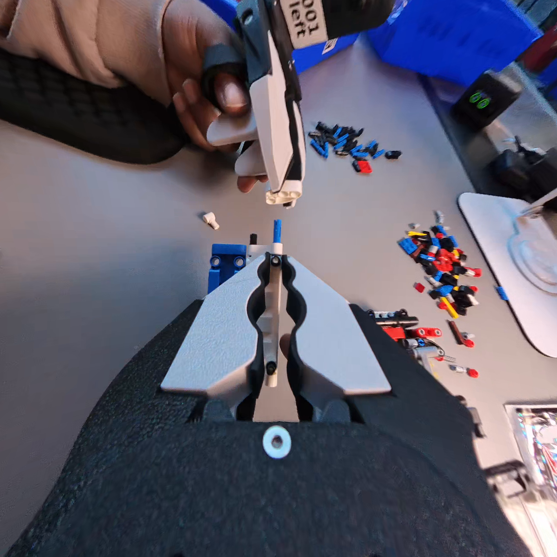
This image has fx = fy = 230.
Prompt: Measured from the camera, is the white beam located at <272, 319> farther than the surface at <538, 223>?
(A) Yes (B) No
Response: B

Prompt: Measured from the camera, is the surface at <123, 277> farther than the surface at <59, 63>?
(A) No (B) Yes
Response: A

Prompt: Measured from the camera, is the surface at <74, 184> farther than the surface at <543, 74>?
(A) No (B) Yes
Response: A

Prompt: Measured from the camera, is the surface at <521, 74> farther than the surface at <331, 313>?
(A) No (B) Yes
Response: B

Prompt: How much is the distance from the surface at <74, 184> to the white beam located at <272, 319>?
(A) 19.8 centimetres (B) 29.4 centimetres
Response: A

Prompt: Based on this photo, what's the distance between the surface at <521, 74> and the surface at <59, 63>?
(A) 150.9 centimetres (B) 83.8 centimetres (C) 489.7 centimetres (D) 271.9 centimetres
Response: C

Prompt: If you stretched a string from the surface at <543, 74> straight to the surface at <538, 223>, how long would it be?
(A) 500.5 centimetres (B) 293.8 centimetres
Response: A

